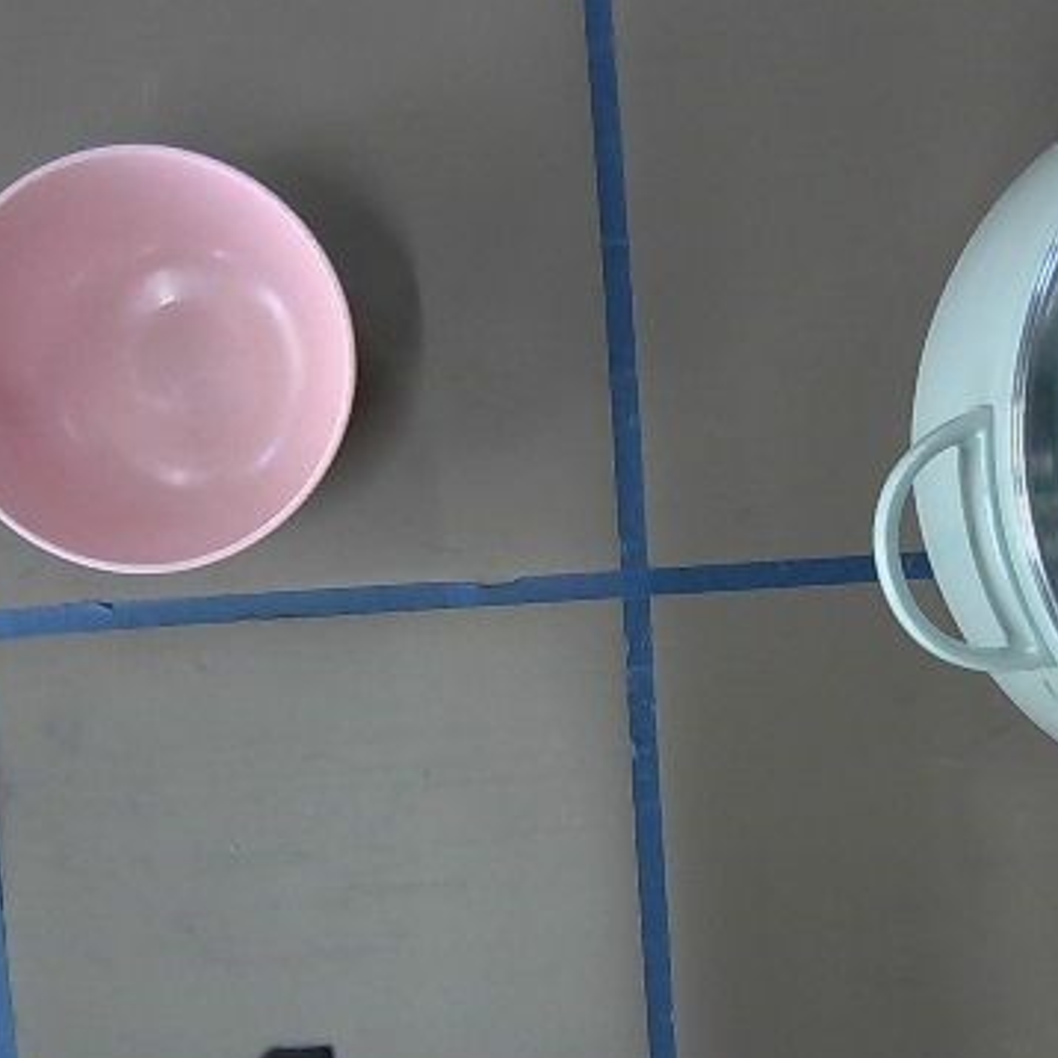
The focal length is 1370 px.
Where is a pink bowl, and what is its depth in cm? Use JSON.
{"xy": [143, 350], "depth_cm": 47.9}
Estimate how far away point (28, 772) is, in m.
0.494
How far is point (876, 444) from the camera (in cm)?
49.0
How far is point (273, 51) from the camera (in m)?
0.480
